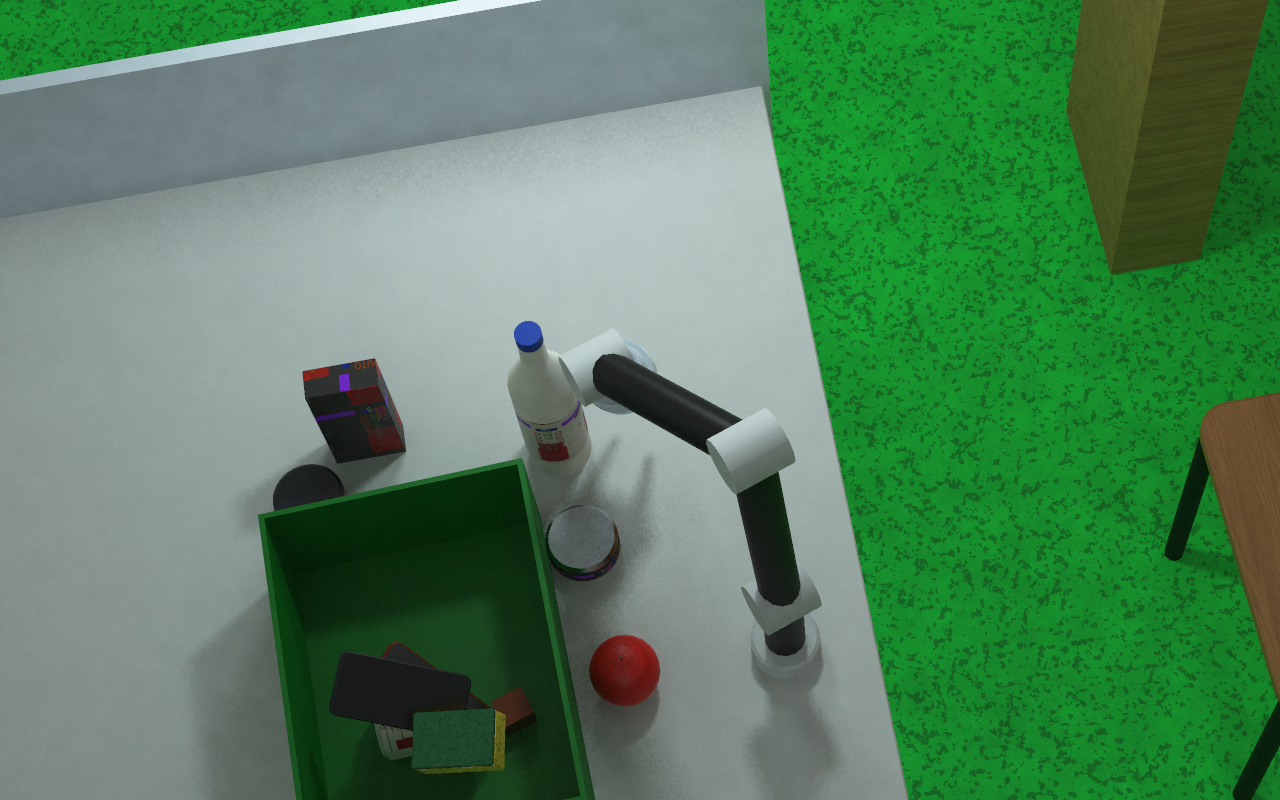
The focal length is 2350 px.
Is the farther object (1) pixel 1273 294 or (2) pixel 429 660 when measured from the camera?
(1) pixel 1273 294

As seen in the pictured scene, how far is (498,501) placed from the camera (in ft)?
8.84

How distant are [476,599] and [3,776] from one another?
57.4 centimetres

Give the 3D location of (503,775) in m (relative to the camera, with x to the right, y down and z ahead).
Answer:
(-0.153, 0.420, 2.635)

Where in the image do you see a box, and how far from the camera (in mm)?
(354, 410), 2704 mm

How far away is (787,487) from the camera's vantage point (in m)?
2.76

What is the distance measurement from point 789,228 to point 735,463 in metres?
0.73

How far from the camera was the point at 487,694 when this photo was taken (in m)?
2.68

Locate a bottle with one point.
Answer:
[547,407]

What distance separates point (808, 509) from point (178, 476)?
2.487 ft

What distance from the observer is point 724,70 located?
295.7 cm

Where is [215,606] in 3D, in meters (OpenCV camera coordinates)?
(-0.497, 0.242, 2.756)

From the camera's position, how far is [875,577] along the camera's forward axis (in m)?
3.56

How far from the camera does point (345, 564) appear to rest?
2.76 metres

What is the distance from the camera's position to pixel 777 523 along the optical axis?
7.730 ft

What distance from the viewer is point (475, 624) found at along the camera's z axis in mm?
2715

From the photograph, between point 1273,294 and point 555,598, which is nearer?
point 555,598

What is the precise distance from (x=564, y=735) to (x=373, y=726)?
8.63 inches
